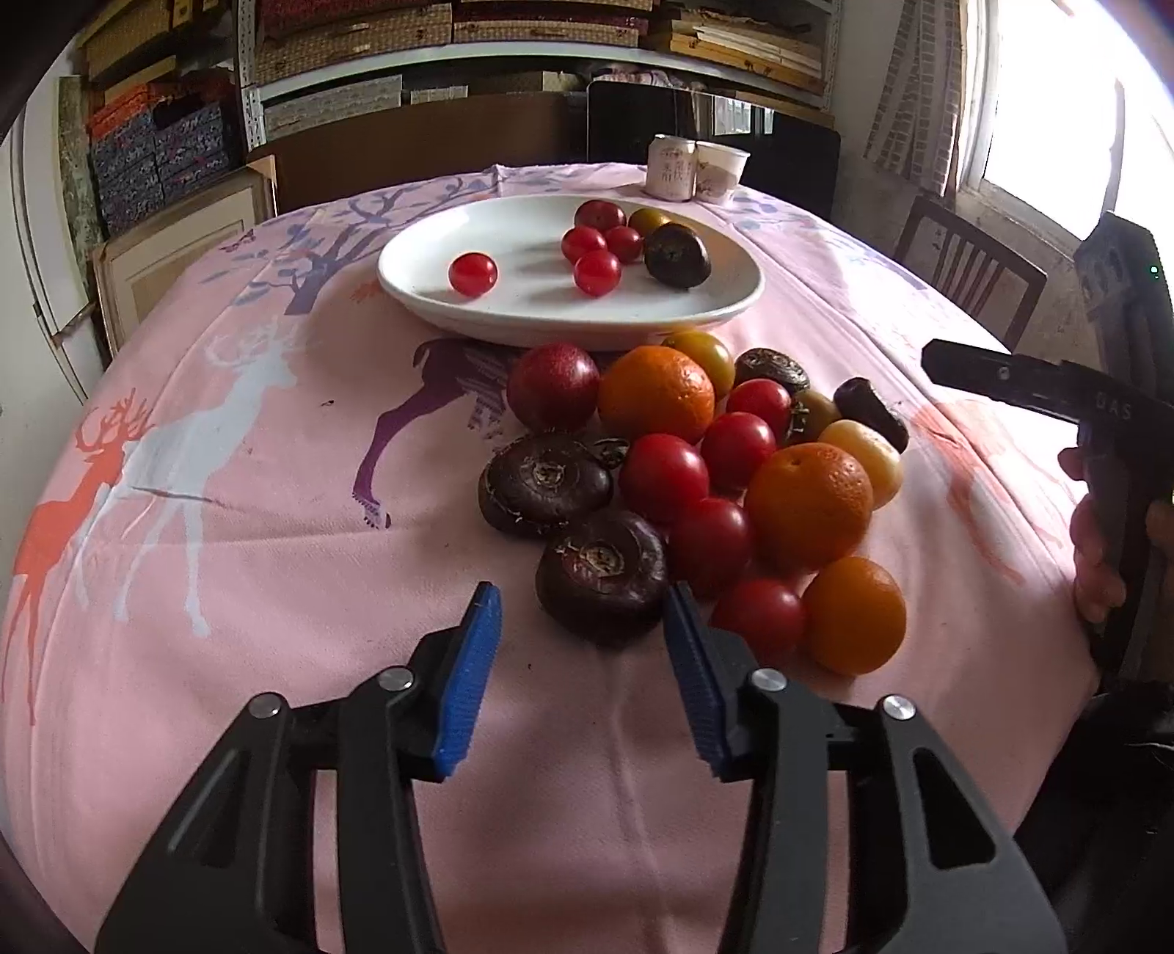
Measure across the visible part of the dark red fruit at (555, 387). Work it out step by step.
Real span ~ 3.6 cm
Opposite edges: (507, 387), (598, 387)
Apparent span = 598 - 507 = 91 px
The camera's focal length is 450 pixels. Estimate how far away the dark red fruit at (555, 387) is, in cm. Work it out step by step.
Depth = focal length * real span / apparent span = 450 * 3.6 / 91 = 17.8 cm
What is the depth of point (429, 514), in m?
0.162
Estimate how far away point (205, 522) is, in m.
0.147
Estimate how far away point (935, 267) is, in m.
0.670
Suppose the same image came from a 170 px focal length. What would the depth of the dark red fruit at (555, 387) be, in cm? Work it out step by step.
Depth = focal length * real span / apparent span = 170 * 3.6 / 91 = 6.7 cm
